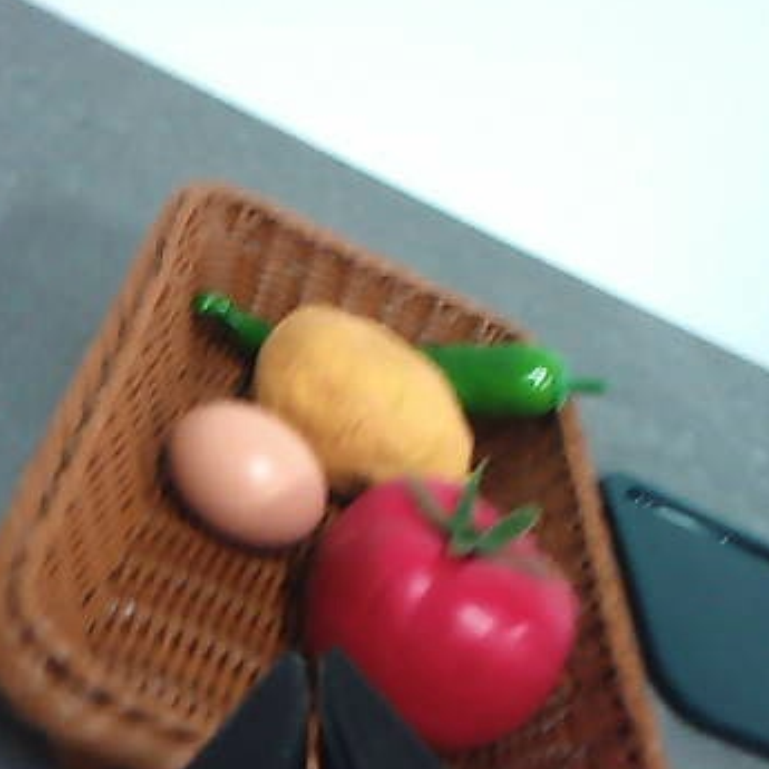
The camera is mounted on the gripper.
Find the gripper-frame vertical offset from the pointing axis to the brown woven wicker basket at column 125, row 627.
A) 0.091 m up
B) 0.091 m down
B

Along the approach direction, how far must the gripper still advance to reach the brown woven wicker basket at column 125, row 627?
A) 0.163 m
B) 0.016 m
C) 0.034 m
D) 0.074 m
A

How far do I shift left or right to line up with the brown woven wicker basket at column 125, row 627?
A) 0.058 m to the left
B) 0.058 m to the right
A

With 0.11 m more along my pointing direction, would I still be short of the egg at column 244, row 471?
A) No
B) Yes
B

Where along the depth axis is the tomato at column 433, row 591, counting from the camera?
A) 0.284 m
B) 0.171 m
A

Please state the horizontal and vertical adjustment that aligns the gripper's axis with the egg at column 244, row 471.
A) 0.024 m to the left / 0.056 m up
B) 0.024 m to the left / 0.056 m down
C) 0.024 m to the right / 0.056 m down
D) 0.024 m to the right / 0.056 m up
B

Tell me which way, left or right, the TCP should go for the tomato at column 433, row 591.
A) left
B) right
B

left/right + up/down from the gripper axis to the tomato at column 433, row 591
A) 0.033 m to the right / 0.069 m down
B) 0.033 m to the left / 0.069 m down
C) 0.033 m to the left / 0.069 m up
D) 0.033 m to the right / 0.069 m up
A

